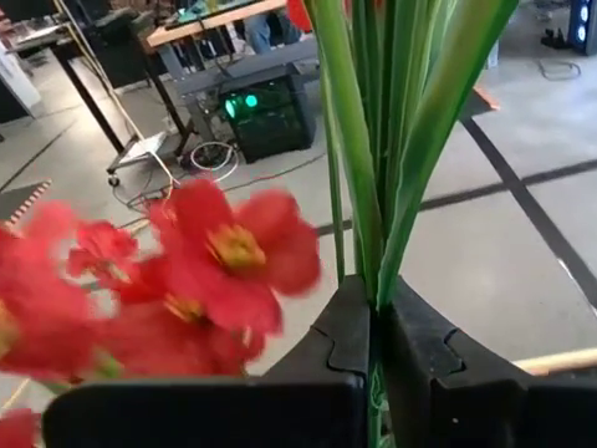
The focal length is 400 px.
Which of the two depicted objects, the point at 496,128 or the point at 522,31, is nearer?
the point at 496,128

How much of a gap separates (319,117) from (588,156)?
5.700ft

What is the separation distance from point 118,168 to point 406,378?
331.9 cm

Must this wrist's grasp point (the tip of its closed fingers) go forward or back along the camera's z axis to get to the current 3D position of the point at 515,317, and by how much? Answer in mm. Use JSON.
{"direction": "forward", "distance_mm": 1161}

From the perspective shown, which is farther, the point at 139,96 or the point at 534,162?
the point at 139,96

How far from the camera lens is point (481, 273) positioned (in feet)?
4.76

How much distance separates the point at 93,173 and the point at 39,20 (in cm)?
108.1

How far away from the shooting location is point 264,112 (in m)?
2.58

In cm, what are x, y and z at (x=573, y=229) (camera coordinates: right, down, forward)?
(107.6, 2.2, 147.6)

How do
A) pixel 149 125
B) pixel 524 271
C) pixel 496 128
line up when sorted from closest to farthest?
pixel 524 271 < pixel 496 128 < pixel 149 125

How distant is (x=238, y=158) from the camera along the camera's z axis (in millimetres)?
2847

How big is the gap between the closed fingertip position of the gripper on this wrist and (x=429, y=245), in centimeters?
162.7

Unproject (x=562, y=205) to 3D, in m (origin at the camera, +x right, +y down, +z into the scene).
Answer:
(1.108, -0.076, 1.591)

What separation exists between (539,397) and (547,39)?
3657mm

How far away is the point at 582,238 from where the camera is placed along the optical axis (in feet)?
4.70

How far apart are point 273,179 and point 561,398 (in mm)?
2480

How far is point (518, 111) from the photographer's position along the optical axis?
226.4cm

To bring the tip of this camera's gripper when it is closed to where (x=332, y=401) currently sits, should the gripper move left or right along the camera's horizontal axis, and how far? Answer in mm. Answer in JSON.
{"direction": "left", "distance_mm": 18}

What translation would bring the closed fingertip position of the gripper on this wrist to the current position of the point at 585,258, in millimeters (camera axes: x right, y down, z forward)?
(1017, 104, 1254)

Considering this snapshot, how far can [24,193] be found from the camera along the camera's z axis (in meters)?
3.38

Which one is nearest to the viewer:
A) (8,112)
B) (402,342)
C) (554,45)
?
(402,342)

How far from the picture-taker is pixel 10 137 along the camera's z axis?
15.922ft

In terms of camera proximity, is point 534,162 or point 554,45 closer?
point 534,162

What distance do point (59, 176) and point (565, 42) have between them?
13.266 ft

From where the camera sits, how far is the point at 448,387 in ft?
0.18

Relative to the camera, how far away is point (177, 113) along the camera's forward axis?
3.13 m

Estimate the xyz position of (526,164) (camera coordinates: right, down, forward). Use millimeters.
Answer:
(1108, -287, 1861)
